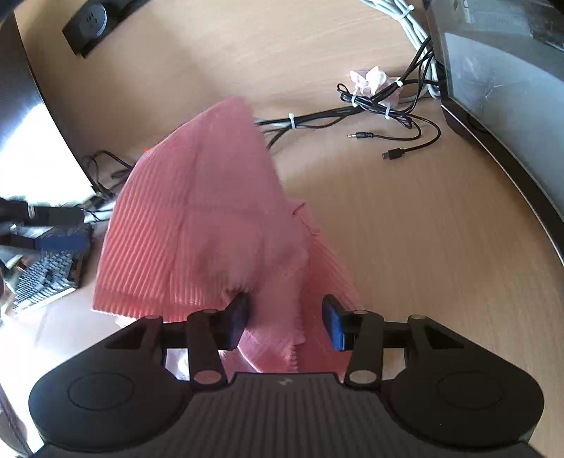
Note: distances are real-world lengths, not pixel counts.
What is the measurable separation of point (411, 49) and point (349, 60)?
3.50 inches

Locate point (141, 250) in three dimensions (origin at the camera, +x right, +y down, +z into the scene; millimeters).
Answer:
(-75, 5, 123)

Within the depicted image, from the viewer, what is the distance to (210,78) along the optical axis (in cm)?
32.0

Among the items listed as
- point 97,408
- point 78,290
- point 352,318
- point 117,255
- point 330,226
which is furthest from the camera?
point 78,290

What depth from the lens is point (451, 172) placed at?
0.670 ft

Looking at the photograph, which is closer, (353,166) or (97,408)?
(97,408)

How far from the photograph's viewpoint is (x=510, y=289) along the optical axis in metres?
0.123

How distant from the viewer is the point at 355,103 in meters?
0.296

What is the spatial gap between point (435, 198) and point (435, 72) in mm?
206

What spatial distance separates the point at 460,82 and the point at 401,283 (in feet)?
0.710

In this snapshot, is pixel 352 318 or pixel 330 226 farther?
pixel 330 226

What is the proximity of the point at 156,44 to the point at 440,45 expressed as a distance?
37.5 cm

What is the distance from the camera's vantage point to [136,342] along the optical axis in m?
0.072

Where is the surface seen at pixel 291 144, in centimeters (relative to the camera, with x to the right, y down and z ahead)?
(0.7, -12.7, 33.4)

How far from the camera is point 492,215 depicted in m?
0.161

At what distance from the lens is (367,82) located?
28.5 cm

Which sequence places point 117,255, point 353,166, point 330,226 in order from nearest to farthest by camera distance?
point 117,255 → point 330,226 → point 353,166

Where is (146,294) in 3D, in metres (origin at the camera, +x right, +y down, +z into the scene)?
(-0.072, 0.028, 0.119)

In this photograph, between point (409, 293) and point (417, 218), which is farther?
point (417, 218)

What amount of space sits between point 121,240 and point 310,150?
9.79 inches

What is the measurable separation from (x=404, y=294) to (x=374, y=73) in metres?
0.273

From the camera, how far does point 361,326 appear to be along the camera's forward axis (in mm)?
86

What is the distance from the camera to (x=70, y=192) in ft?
1.067
